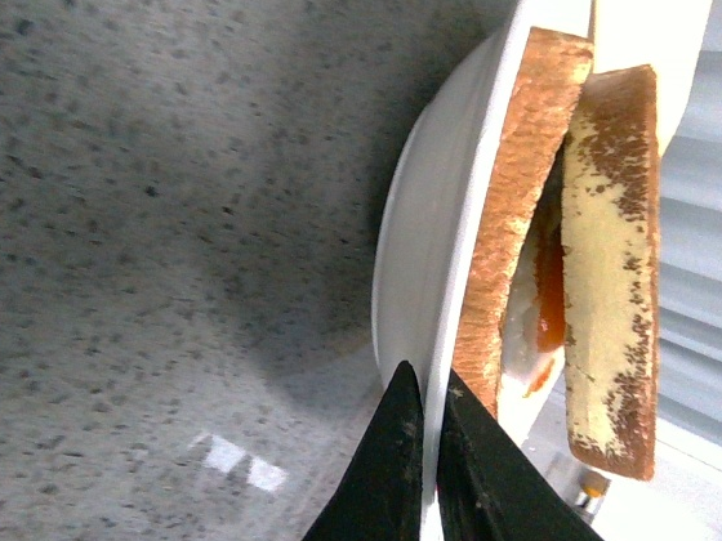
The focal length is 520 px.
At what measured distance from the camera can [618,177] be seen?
13.0 centimetres

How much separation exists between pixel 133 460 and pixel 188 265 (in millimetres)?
50

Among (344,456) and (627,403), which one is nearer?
(627,403)

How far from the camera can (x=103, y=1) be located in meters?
0.087

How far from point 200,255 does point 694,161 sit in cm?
66.0

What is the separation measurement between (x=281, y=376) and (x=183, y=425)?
0.103 ft

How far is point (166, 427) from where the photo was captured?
0.412ft

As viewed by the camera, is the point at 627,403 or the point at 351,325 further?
the point at 351,325

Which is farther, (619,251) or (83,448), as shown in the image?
(619,251)

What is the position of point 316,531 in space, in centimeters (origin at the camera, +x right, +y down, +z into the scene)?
(-0.5, 3.2, 6.2)

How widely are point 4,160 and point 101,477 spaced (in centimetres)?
7.3

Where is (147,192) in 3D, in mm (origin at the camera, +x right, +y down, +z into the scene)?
(-42, -15, 102)

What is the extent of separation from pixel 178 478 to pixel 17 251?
0.246 ft

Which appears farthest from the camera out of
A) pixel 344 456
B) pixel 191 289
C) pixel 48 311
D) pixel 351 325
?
pixel 344 456

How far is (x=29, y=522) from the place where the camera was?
106mm

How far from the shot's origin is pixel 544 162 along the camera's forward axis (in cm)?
11.9

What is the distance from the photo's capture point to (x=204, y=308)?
0.397 ft

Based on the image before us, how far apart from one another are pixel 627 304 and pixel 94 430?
13.2 centimetres

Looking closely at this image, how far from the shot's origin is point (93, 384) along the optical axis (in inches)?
4.22

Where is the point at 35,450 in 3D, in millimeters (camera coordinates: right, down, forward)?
(-65, 36, 102)

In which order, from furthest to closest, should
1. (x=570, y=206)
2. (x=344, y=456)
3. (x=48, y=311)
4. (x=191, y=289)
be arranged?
(x=344, y=456) > (x=570, y=206) > (x=191, y=289) > (x=48, y=311)

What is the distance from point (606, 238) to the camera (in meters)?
0.133

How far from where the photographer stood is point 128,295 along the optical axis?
106 mm
